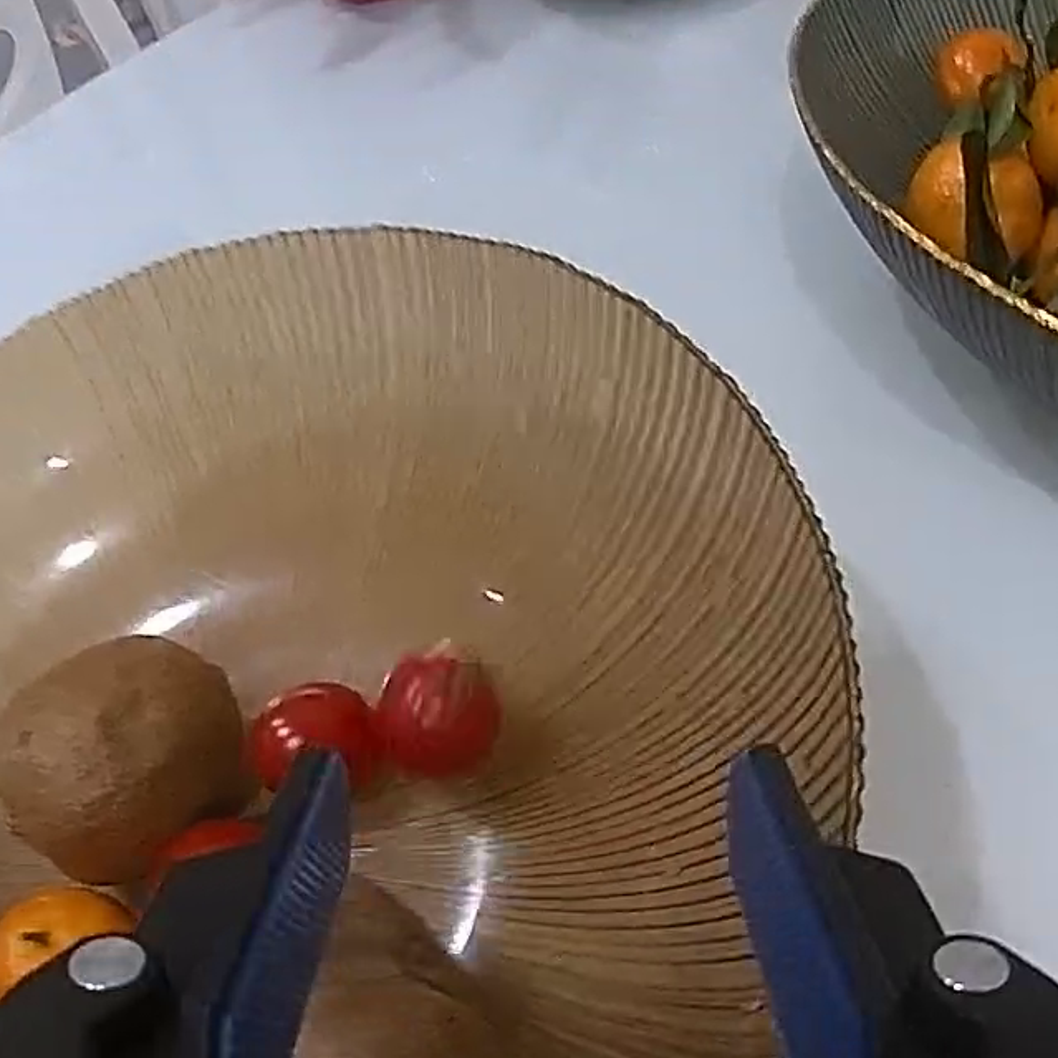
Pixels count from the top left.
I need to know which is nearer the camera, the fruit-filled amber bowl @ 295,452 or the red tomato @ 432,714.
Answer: The nearer one is the red tomato.
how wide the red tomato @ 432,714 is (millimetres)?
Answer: My estimate is 26 mm.
